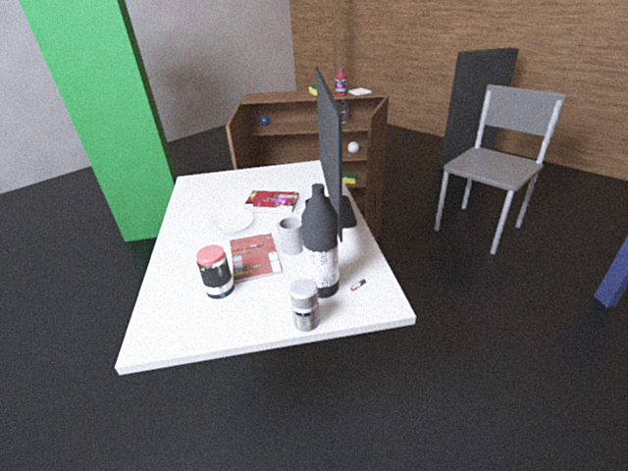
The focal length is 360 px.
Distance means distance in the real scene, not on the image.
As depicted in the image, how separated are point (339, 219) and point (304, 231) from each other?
0.545ft

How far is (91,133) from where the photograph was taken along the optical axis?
2.059m

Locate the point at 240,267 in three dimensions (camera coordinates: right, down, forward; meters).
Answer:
(-0.215, 0.094, 1.051)

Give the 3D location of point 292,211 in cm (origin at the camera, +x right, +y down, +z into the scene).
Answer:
(-7.8, -8.9, 131.7)

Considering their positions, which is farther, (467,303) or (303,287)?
(467,303)

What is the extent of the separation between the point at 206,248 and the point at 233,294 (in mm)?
149

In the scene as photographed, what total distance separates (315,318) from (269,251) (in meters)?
0.335

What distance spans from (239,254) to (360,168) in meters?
1.446

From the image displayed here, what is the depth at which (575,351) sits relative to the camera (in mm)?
1595

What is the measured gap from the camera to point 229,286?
3.131ft

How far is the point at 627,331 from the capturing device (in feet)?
5.480

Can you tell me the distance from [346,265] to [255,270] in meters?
0.267

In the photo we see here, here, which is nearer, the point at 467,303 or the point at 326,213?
the point at 326,213

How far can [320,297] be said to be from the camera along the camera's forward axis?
37.27 inches

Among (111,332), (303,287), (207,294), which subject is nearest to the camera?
(303,287)

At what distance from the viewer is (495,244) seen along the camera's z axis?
84.18 inches

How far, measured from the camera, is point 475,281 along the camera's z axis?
199.4 cm

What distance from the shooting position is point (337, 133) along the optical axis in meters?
0.857

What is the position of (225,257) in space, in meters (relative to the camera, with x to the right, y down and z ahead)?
(-0.229, 0.057, 0.920)

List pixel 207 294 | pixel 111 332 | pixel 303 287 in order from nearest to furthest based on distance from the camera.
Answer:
1. pixel 303 287
2. pixel 207 294
3. pixel 111 332

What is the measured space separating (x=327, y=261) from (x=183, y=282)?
441 mm

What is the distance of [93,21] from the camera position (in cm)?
176.8

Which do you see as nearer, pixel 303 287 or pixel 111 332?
pixel 303 287
